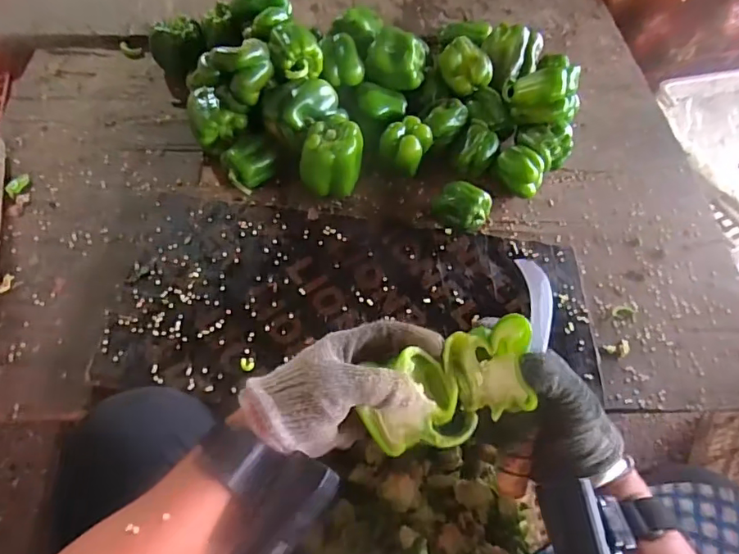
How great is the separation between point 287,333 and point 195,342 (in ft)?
0.326

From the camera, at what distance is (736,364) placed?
1.968 feet

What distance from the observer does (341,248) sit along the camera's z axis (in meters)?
0.623

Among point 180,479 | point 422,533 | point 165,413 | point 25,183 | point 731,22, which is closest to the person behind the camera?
point 180,479

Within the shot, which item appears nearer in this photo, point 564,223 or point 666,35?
point 564,223

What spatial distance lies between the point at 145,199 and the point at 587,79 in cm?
71.6

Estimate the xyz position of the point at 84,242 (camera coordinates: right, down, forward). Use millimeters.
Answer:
(-351, -43, 627)

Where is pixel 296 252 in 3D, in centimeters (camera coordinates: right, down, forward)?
(-8.8, -3.0, 61.9)

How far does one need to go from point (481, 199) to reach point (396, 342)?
12.02 inches

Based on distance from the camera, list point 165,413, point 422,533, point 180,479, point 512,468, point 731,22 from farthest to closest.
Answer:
point 731,22, point 422,533, point 165,413, point 512,468, point 180,479

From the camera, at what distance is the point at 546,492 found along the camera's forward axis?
35.6 centimetres

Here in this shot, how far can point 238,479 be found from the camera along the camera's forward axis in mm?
335

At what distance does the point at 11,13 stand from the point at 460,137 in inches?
31.60

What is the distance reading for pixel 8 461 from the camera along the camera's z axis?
0.773m

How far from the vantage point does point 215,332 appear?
0.562 metres

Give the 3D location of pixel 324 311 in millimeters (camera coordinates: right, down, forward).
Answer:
(-51, 39, 580)

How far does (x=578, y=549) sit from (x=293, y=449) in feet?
0.647

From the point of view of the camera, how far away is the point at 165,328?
56.2 cm

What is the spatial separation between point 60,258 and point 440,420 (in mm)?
507

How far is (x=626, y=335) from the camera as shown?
607 millimetres

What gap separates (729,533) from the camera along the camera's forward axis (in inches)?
16.05

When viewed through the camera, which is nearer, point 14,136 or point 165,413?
point 165,413
